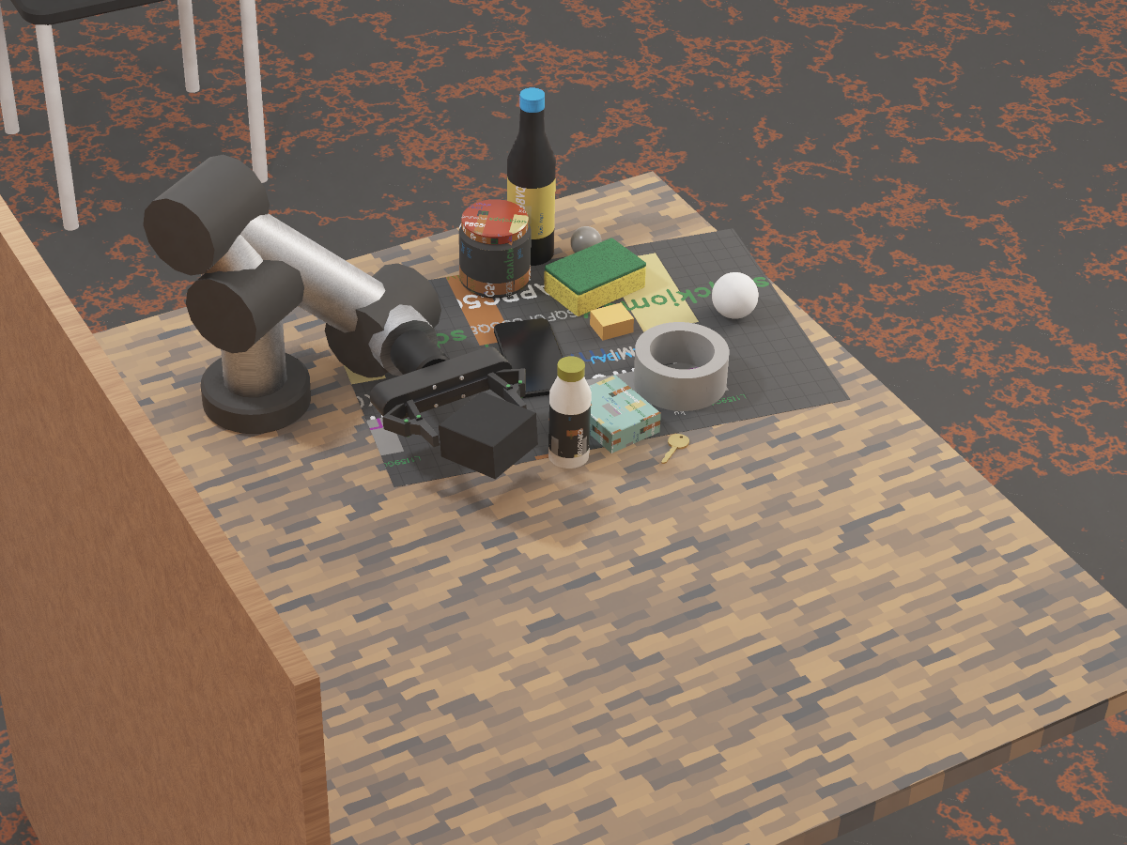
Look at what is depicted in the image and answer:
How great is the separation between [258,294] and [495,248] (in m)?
0.373

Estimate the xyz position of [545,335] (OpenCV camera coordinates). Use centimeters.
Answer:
(-2.2, -10.5, 270.5)

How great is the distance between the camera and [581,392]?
2468 millimetres

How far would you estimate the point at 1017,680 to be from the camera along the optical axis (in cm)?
227.8

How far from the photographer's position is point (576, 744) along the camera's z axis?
219.7 centimetres

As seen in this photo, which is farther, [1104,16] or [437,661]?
[1104,16]

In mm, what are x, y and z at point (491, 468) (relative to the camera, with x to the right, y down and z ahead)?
(-76, 49, 2391)

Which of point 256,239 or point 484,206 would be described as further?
point 484,206

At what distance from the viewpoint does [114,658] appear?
2205mm

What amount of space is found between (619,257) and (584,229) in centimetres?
7.3

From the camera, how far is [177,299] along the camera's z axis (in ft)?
13.291

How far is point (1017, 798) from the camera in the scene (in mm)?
3158

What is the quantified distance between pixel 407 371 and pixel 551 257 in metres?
0.391

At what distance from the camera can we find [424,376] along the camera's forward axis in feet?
8.187

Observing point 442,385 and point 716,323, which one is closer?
point 442,385

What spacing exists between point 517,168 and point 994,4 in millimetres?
2531

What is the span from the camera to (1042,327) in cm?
403.8
